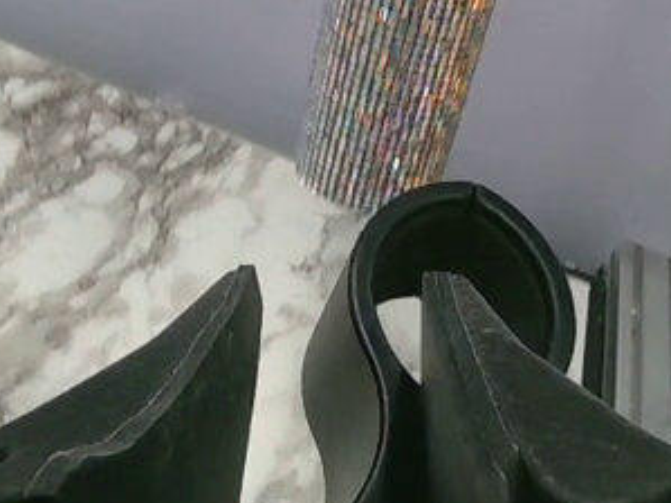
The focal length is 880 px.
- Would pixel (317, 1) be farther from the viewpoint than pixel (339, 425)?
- Yes
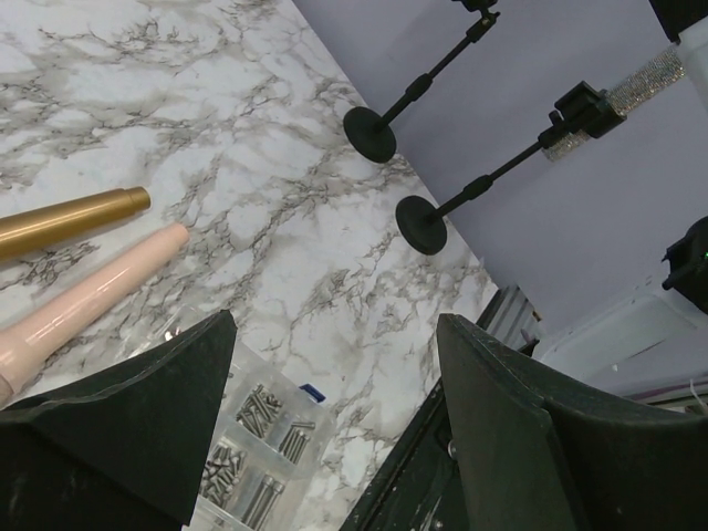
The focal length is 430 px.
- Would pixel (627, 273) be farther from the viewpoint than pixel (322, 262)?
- Yes
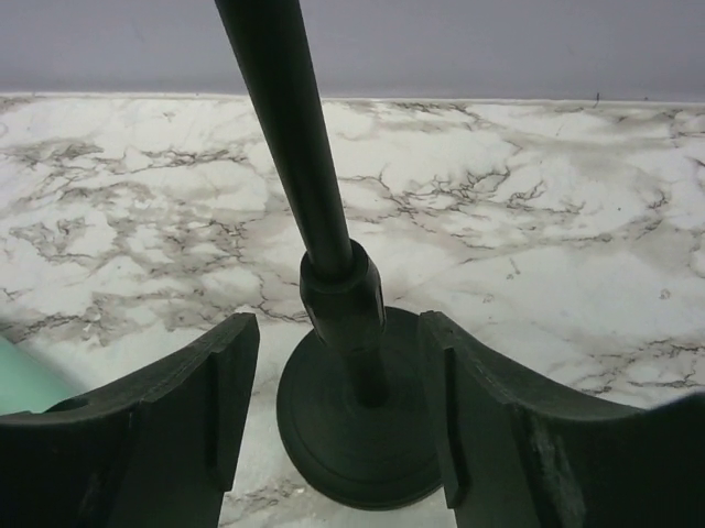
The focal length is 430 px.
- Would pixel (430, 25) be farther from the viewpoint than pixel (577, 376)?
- Yes
